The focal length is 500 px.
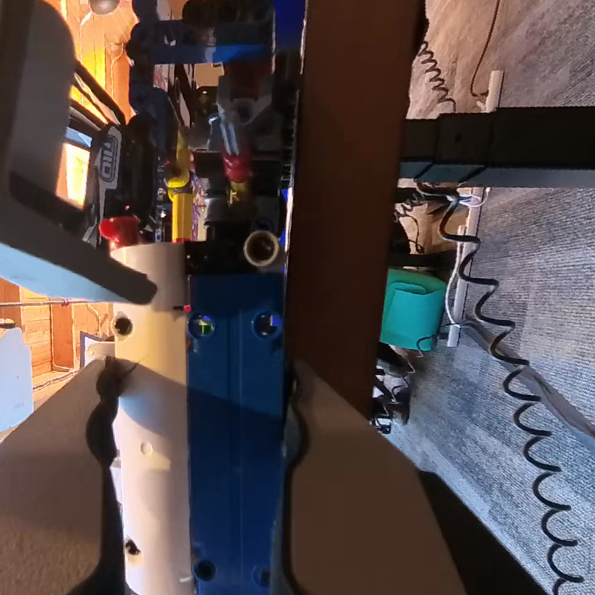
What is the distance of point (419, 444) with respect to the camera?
7.704 feet

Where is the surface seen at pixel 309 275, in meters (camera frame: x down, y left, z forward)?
(-0.006, -0.002, 0.172)

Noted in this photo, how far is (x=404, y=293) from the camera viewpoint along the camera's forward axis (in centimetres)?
219.9

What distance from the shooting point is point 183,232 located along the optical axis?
0.146 metres

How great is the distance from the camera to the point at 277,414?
0.119m

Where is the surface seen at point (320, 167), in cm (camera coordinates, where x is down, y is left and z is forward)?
(-3.8, -0.5, 17.2)

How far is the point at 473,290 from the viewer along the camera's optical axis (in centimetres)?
200.0

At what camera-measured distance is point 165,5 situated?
160mm

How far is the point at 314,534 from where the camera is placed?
0.246ft

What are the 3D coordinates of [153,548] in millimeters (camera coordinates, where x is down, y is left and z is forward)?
(66, 37, 117)

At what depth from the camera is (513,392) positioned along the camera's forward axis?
58.25 inches

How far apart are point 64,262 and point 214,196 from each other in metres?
0.054

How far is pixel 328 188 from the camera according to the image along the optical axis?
0.172m

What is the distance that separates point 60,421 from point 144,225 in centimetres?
6.7
